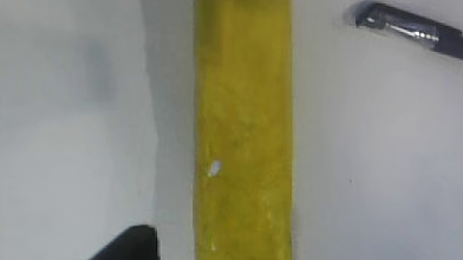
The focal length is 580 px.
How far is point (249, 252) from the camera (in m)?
0.219
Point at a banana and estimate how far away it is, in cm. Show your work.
Position in the image: (243, 56)
Edge pixels: (196, 153), (291, 152)
Size in pixels = √((291 - 196)² + (153 - 152)²) = 95 px
True size ≈ 3.6 cm
Distance = focal length × true size / size in pixels = 580 × 3.6 / 95 = 22.0 cm
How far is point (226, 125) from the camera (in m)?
0.213
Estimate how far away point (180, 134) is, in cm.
24.1
